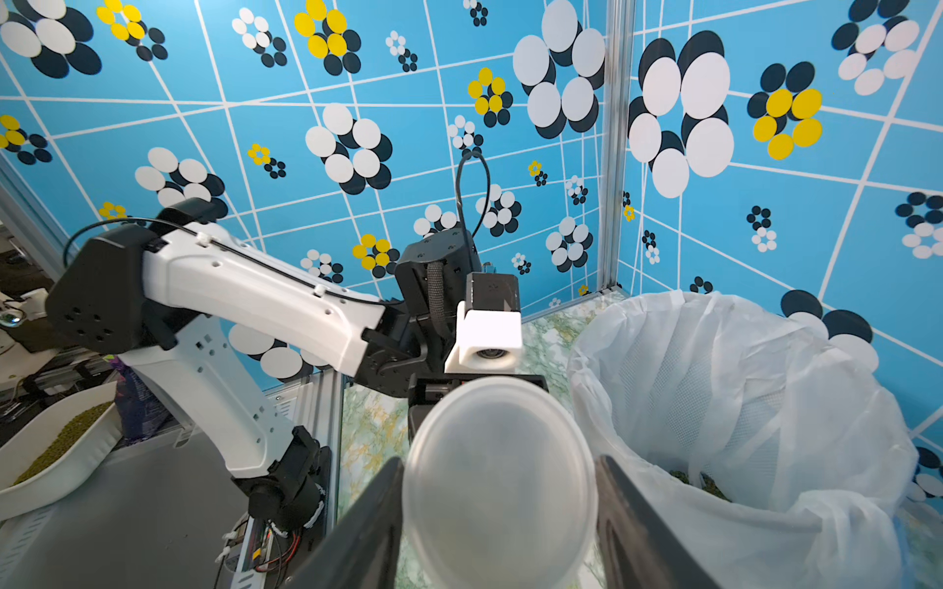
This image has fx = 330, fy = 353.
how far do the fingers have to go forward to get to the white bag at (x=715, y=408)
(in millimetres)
238 mm
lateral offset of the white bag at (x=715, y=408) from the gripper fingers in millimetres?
271 mm to the right
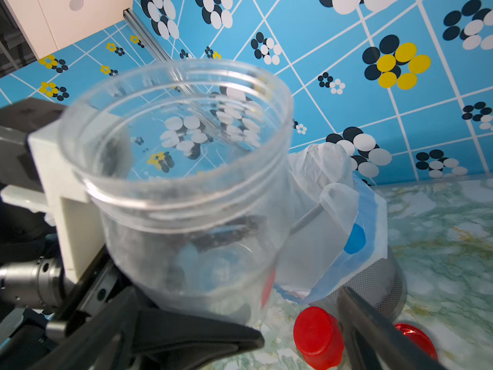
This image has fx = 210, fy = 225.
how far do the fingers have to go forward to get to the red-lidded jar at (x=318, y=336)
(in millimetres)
108 mm
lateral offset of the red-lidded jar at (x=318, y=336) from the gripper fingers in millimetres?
121 mm to the right
